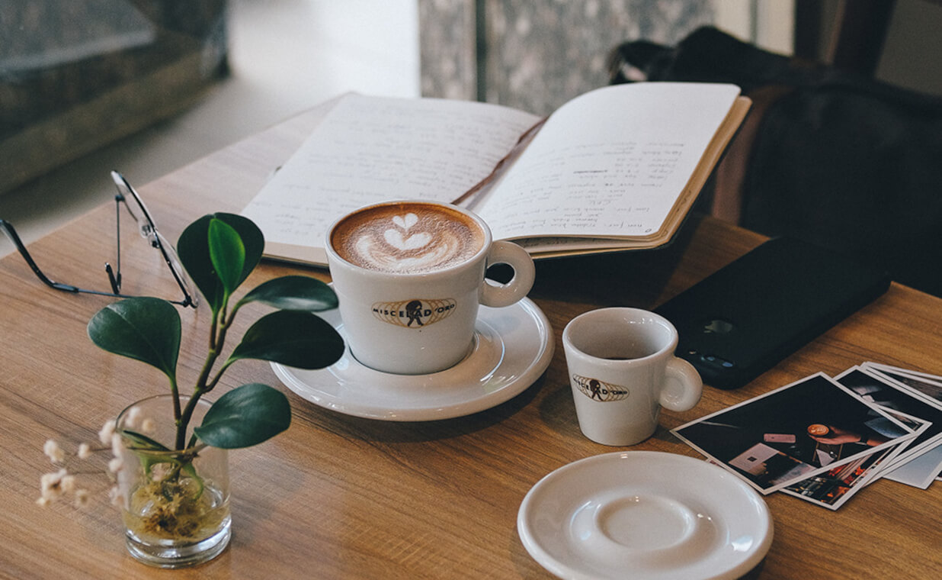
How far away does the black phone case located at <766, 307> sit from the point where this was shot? 69.4 cm
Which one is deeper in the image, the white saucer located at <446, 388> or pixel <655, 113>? Pixel <655, 113>
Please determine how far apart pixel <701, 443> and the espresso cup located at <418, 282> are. 15.1 cm
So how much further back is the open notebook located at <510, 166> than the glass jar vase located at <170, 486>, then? 29.9 cm
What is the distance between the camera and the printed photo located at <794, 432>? 61.4 cm
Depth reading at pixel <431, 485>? 58.5 cm
